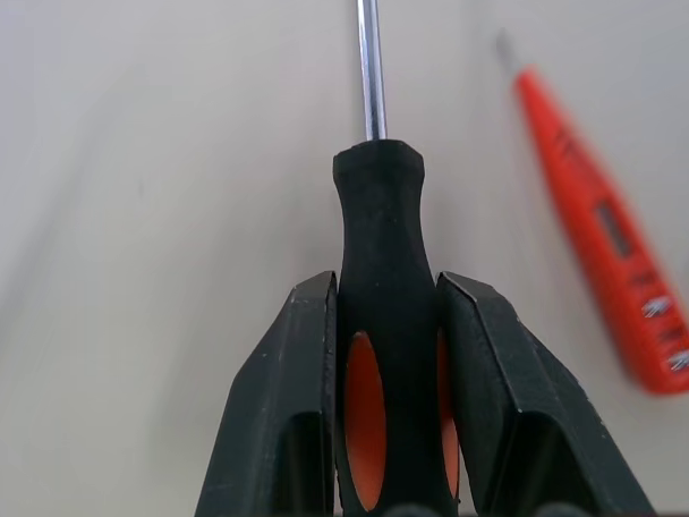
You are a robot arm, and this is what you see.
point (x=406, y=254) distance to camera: 8.6 cm
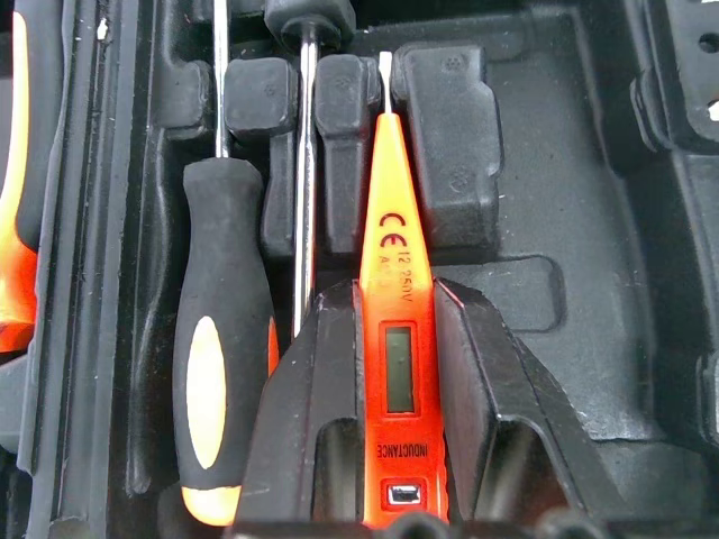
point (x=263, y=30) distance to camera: 12.2 cm
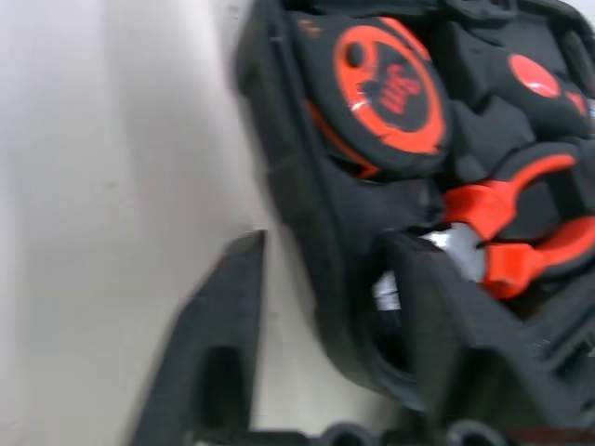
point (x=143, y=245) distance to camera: 9.8 cm
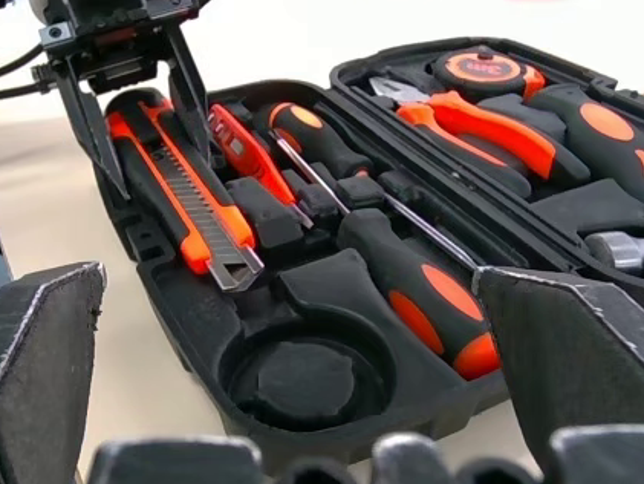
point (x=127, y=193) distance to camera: 26.1 cm
